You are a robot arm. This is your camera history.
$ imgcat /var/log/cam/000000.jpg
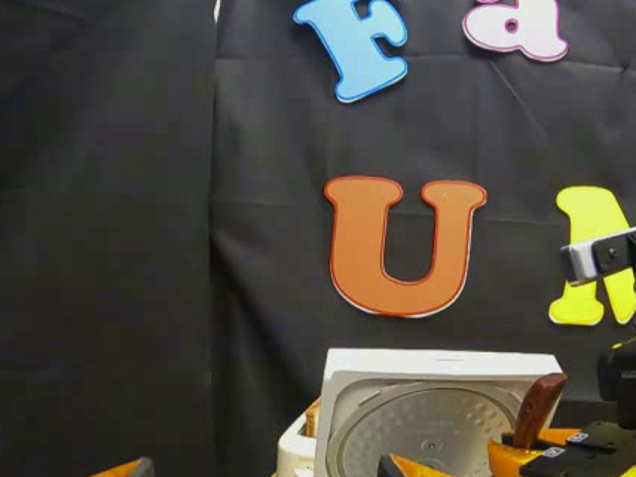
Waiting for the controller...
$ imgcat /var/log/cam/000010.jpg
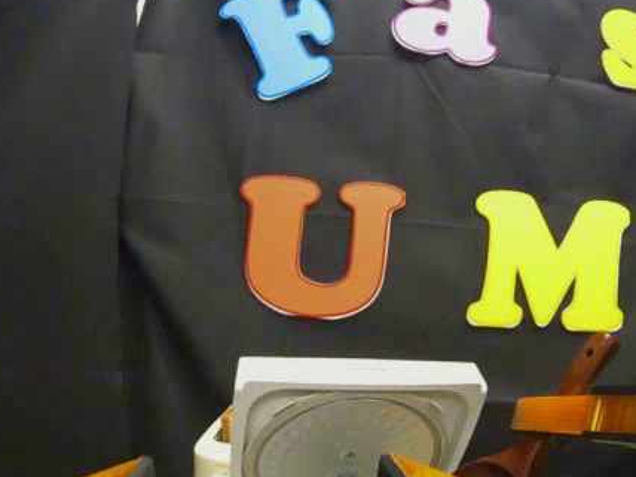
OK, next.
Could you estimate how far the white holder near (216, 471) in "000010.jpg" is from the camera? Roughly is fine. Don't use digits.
Five hundred sixty-six millimetres
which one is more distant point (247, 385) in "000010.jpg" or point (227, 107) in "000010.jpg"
Point (227, 107) in "000010.jpg"
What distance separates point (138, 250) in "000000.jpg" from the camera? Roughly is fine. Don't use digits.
Eight hundred two millimetres
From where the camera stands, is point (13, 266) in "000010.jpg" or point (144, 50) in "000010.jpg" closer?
Point (13, 266) in "000010.jpg"
